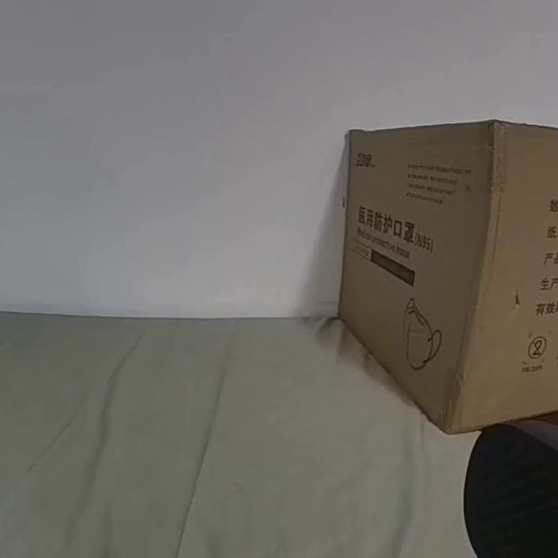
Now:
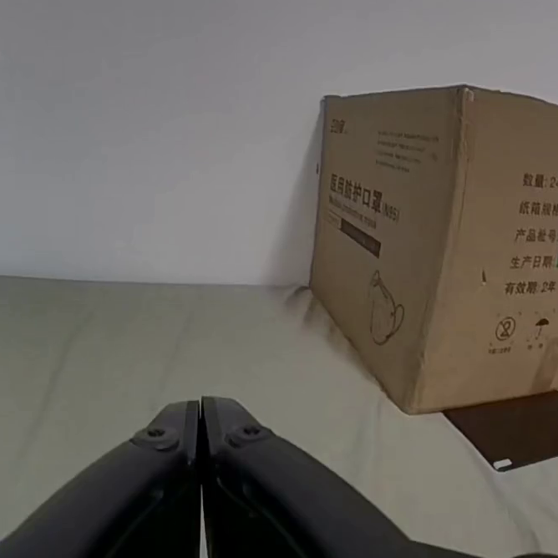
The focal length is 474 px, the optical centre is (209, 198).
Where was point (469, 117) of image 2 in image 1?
[500, 150]
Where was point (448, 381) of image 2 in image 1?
[485, 400]
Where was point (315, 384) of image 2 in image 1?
[358, 410]
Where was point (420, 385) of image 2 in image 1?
[459, 406]
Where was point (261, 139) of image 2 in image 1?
[288, 174]
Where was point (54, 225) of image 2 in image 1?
[86, 262]
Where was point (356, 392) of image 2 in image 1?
[397, 415]
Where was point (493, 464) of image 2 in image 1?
hidden
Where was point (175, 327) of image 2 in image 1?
[214, 361]
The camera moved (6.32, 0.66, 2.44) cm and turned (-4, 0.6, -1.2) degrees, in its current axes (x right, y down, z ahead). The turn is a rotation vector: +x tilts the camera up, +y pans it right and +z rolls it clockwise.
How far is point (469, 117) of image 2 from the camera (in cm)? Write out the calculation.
Same point in image 1: (500, 150)
Lens distortion: too large to triangulate
Estimated depth ≈ 57.0 cm
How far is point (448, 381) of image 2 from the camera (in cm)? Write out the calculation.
Same point in image 1: (485, 400)
Lens distortion: too large to triangulate
Estimated depth ≈ 64.0 cm
